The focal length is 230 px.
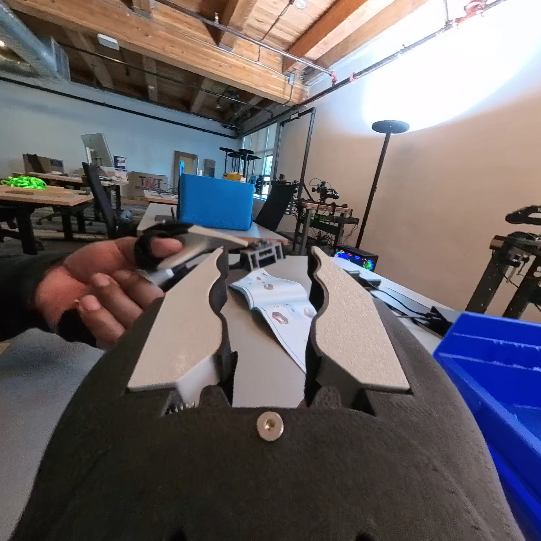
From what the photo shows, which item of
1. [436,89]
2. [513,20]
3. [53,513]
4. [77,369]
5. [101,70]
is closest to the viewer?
[53,513]

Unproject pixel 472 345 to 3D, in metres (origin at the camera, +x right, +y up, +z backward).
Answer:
(0.221, -0.083, -0.249)

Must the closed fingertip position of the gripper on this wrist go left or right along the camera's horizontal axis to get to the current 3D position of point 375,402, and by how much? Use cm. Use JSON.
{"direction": "right", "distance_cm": 2.9}

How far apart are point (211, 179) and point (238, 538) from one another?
4.213ft

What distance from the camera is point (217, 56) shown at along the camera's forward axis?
3830mm

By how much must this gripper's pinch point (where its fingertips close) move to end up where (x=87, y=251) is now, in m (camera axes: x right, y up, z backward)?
(-0.169, 0.003, -0.059)

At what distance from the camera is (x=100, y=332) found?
18.3cm

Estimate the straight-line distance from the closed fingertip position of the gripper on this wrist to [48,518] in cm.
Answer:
13.3

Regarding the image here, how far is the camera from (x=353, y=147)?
11.381ft

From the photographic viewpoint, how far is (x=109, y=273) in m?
0.21

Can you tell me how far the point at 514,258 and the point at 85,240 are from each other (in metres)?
4.27

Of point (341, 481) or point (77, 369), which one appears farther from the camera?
point (77, 369)

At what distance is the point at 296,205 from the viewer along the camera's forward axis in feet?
9.46

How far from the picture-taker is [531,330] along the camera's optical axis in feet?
0.79

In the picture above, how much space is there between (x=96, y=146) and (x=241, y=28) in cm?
268.8

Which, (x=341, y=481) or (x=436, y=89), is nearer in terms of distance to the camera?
(x=341, y=481)

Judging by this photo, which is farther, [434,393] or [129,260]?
[129,260]

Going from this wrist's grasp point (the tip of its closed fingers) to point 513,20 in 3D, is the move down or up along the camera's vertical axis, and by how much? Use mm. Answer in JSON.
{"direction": "up", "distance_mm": 2082}

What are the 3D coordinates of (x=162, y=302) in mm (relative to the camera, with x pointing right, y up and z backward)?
(-42, -13, -89)

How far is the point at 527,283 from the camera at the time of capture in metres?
1.56

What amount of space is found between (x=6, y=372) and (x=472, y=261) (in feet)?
9.75

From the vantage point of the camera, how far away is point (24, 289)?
0.20 meters

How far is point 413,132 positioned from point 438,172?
0.62 metres

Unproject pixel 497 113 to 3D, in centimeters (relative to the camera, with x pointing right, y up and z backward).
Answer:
(201.0, 139.2, -200.8)

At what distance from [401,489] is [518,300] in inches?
91.65

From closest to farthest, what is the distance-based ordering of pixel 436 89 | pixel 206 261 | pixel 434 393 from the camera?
pixel 434 393 < pixel 206 261 < pixel 436 89

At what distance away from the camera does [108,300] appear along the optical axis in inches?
7.42
